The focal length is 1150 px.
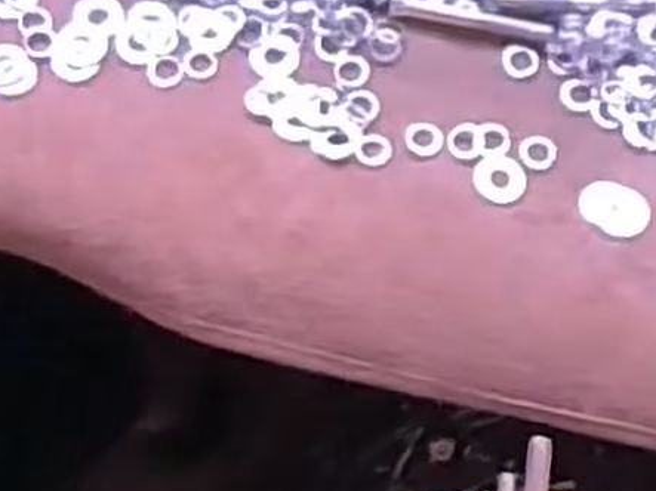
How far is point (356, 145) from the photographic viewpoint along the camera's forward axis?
392 mm

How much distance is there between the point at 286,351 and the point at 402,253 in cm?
5.0

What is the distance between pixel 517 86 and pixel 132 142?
0.133 m

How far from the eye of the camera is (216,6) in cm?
40.9

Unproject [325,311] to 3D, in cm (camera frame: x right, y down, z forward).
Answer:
(-0.1, 2.2, 37.5)

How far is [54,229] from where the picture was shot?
0.387m

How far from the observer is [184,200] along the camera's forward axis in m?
0.382

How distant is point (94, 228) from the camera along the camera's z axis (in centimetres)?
38.7

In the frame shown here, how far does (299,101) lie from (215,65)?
0.106 feet

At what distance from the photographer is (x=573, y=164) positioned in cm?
39.1

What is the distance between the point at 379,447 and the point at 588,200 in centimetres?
35.3

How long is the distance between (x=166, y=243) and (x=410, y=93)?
0.322 ft

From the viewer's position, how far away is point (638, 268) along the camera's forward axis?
1.232ft

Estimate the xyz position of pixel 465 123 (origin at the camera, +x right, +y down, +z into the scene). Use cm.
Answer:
(4.7, -4.1, 39.3)

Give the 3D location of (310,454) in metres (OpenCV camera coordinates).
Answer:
(-0.011, 0.127, 0.692)

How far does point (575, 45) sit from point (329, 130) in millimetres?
92

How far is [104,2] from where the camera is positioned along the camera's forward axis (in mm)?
411

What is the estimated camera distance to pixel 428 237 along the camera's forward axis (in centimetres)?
38.3
